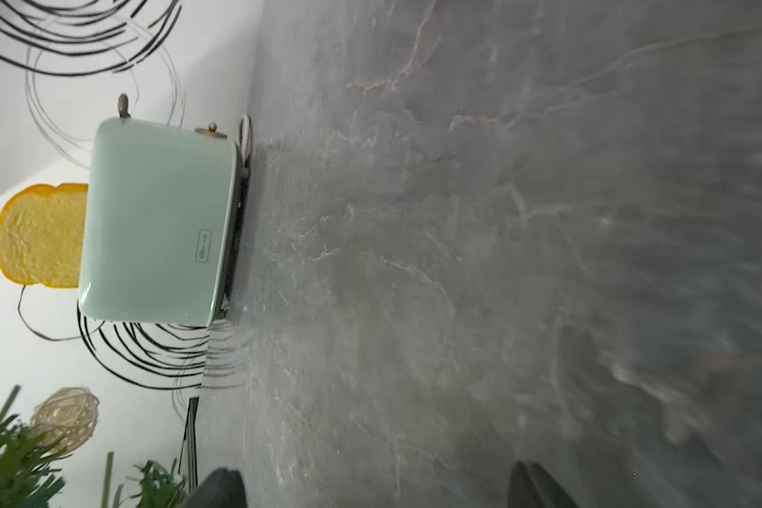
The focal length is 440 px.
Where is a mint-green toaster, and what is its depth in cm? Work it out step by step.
Location: (163, 185)
Edges: (150, 322), (171, 127)
Size in the image = √((171 - 150)² + (322 - 127)²) = 196 px
Actual size ≈ 21.9 cm
Depth = focal length · actual size / size in the image = 440 · 21.9 / 196 = 49.2 cm
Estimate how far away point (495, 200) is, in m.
0.136
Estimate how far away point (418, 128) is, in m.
0.184
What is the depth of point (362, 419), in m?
0.200
